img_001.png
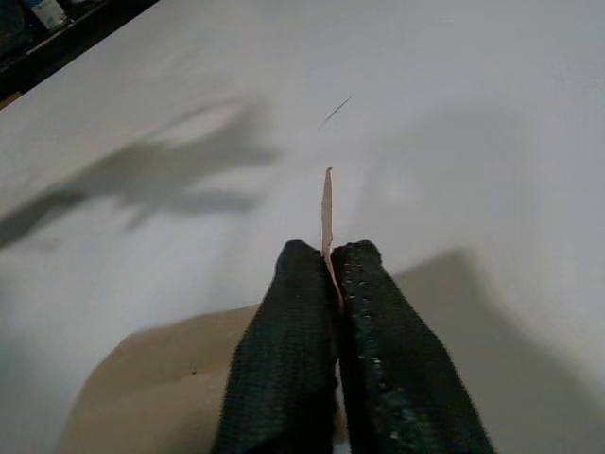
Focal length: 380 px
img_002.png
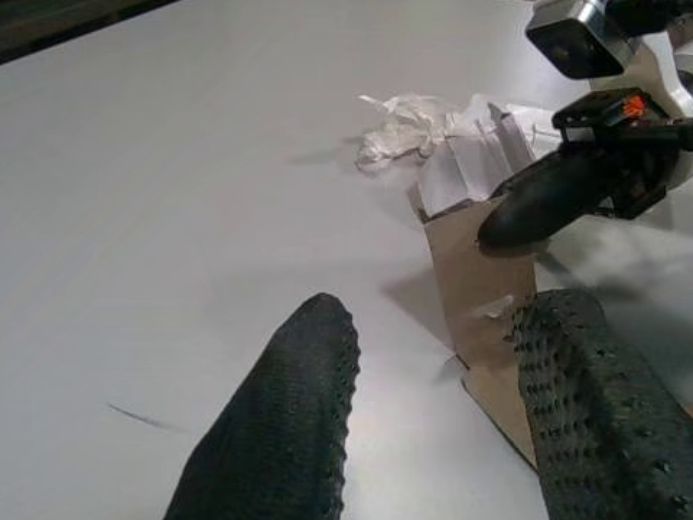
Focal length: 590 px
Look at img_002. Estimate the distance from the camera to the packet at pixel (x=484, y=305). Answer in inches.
The packet at pixel (x=484, y=305) sits about 11 inches away.
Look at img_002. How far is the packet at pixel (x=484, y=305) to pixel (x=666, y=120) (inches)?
5 inches
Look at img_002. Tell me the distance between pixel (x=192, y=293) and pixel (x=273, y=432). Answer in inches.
Close to 10 inches.
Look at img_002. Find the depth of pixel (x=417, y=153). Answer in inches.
Somewhere near 18 inches.
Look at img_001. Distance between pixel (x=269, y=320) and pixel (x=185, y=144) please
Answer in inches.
Around 10 inches.
